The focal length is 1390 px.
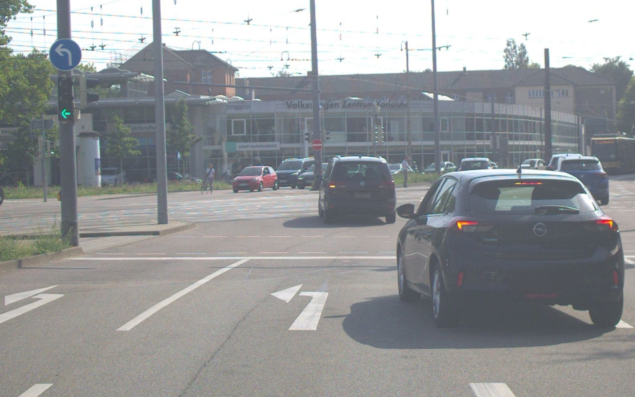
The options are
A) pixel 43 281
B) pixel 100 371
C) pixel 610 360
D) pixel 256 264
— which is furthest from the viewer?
pixel 256 264

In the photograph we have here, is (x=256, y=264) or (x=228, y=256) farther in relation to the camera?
(x=228, y=256)

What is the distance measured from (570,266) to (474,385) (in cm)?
227

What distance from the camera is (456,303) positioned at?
1231cm

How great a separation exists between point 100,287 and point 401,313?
4.47 m

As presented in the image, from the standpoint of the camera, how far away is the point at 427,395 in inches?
363

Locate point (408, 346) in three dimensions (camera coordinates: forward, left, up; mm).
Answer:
(11598, -759, -1224)

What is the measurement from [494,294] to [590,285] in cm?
80

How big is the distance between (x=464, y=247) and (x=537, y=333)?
1422 mm

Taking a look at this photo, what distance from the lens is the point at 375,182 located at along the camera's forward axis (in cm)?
3483

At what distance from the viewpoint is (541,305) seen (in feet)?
37.7

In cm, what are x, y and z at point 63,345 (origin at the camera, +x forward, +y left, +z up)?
(1159, 211, -121)

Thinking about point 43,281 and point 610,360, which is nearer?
point 610,360

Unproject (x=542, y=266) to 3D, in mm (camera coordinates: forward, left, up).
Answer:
(11494, -1859, -562)

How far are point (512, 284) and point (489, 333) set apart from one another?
3.44ft

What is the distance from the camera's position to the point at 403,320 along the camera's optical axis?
13346 mm

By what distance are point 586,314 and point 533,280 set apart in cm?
85

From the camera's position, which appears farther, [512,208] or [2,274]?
[2,274]

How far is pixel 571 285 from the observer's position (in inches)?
454

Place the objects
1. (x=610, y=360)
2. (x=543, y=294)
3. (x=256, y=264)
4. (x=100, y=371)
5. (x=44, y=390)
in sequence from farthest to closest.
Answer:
(x=256, y=264)
(x=543, y=294)
(x=610, y=360)
(x=100, y=371)
(x=44, y=390)

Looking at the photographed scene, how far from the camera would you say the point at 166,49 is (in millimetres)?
33180

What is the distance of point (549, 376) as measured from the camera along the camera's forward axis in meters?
9.94

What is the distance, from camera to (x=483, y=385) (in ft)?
31.4
